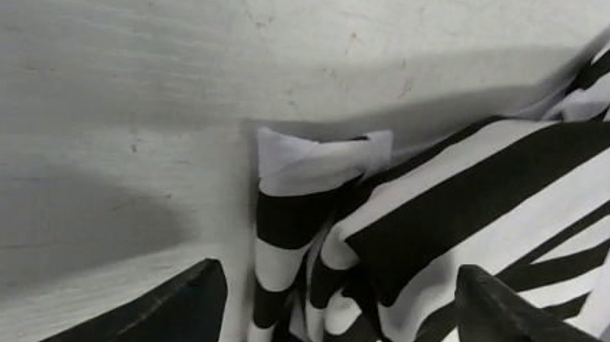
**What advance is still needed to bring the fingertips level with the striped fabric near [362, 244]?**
Approx. 0.01 metres.

